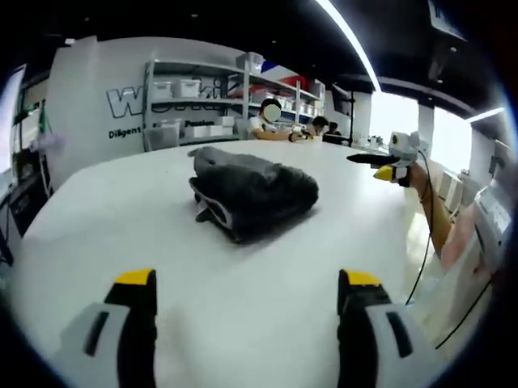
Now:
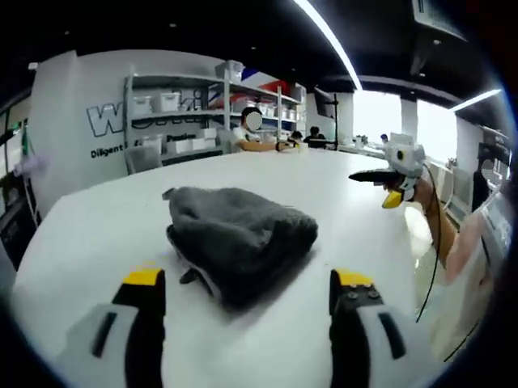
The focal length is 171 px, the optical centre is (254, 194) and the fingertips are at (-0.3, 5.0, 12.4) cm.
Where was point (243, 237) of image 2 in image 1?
[254, 170]
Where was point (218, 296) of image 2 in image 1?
[229, 221]
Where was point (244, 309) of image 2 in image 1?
[250, 242]
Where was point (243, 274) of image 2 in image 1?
[252, 200]
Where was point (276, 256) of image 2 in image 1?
[281, 198]
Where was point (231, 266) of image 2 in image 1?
[243, 191]
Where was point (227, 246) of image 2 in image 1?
[241, 175]
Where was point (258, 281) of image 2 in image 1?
[265, 214]
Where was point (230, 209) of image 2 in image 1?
[245, 161]
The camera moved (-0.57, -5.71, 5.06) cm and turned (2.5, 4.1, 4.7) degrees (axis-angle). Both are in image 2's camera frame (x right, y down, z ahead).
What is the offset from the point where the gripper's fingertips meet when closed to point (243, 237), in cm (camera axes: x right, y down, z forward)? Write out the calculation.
In image 1: (254, 170)
Lens distortion: small
With the camera's turn undone = (254, 170) rotated by (-2.5, -4.1, -4.7) degrees = (240, 178)
Shift in y = 178 − 237 = -59 px
Pixels from centre = 178 − 194 = -16 px
Depth = (focal length × move down − pixels from centre × move ahead) ÷ shift = (171 × (-5.71) − (-16) × 5.06) ÷ (-59) = (-976.41 − (-80.96)) ÷ (-59) = -895.45 ÷ (-59) = 15.2 cm
Right of the camera = (x − centre x) × depth ÷ focal length = (243 − 254) × 15.2 ÷ 171 = -1.0 cm
Down from the camera = (y − centre y) × depth ÷ focal length = (237 − 194) × 15.2 ÷ 171 = 3.8 cm
From the fingertips = (right, down, depth) − fingertips = (-1.0, 3.8, 15.2) − (-0.3, 5.0, 12.4) = (-0.7, -1.2, 2.8) cm
Between the fingers? no
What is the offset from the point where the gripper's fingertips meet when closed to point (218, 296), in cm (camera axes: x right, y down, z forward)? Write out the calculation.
In image 1: (229, 221)
Lens distortion: too large to triangulate
Depth by eye ≈ 14.4 cm
Right of the camera ≈ -3.6 cm
Down from the camera ≈ 10.1 cm
From the fingertips = (right, down, depth) − fingertips = (-3.6, 10.1, 14.4) − (-0.3, 5.0, 12.4) = (-3.3, 5.1, 2.0) cm
Between the fingers? no
